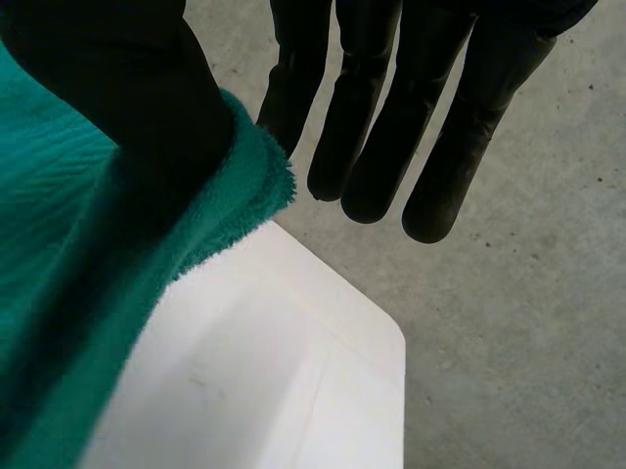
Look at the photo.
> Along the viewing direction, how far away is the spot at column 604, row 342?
63.0 cm
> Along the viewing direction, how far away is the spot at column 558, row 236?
59.9 cm
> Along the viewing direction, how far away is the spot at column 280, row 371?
41.8 cm
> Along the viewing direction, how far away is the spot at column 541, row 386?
68.0 cm
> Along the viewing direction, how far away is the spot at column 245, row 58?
63.4 cm
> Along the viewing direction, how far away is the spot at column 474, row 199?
61.4 cm
